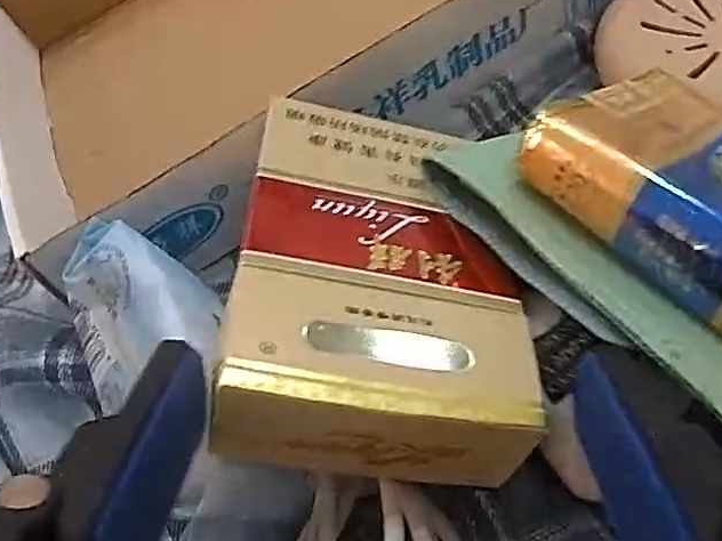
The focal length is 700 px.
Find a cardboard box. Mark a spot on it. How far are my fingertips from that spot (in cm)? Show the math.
Where the fingertips would meet: pixel (381, 354), depth ≈ 13.1 cm
Cardboard box: pixel (376, 345), depth ≈ 11.5 cm
Ahead = object depth − fingertip depth = 11.5 − 13.1 = -1.6 cm
Right of the fingertips ≈ -0.1 cm
Down from the fingertips ≈ -0.6 cm
Distance = √(ahead² + right² + down²) = √((-1.6)² + (-0.1)² + (-0.6)²) = 1.7 cm
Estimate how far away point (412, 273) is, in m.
0.131
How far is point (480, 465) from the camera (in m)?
0.115
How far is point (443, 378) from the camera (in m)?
0.113
